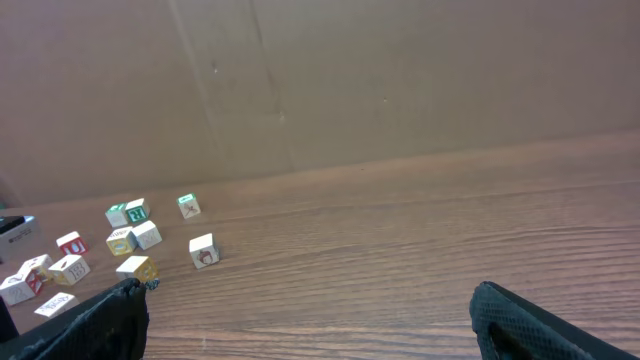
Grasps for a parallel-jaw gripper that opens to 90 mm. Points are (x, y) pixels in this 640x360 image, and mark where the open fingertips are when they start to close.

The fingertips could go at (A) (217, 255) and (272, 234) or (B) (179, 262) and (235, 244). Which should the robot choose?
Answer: B

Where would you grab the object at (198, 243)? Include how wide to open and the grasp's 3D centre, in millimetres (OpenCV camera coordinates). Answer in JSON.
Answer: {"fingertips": [[187, 261], [226, 249]], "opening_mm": 53, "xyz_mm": [-147, 103, 435]}

